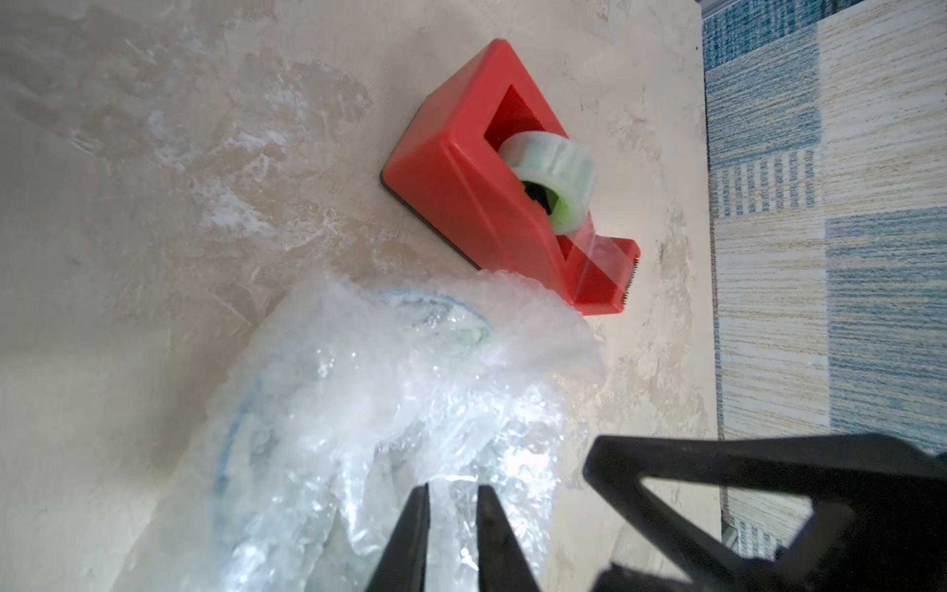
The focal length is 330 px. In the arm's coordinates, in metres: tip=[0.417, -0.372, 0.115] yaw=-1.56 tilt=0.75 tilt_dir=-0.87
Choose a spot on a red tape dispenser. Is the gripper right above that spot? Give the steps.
Red tape dispenser: at (461, 179)
Going straight down, the gripper lands at: (354, 388)
Offset right in the picture ≈ 0.030 m
Offset up in the picture ≈ 0.093 m
Picture right, in the arm's axes = (cos(yaw), sin(yaw)) = (cos(-1.56), sin(-1.56)) = (0.011, -1.000)
Picture up, in the arm's axes = (-sin(yaw), cos(yaw)) = (1.000, 0.011)
Move = offset right × picture right + offset up × picture up = 0.030 × (0.011, -1.000) + 0.093 × (1.000, 0.011) = (0.093, -0.029) m
Target = tip + move = (0.417, -0.372) + (0.093, -0.029) = (0.510, -0.401) m
Length of the move = √(0.093² + (-0.029)²) = 0.097 m
Lined up (within 0.02 m)? 0.097 ≥ 0.02, so no
